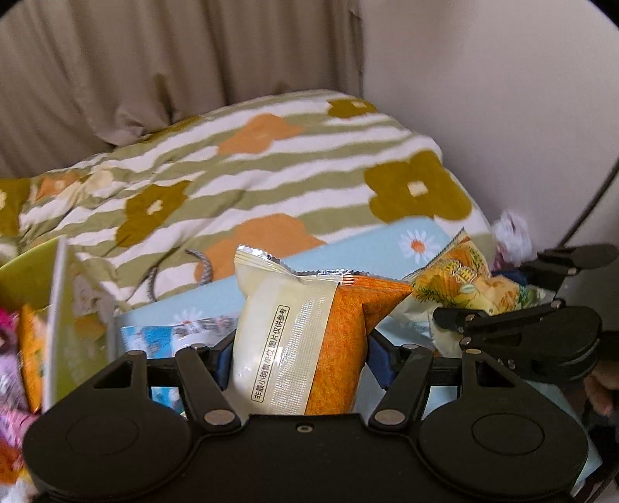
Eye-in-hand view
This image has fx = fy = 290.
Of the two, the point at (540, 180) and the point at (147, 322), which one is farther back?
the point at (540, 180)

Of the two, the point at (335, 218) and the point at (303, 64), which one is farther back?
the point at (303, 64)

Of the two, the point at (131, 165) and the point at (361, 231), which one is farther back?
the point at (131, 165)

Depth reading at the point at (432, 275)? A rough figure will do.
about 8 inches

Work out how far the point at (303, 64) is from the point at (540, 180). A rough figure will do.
about 42 inches

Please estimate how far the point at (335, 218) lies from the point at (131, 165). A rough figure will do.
about 30 inches

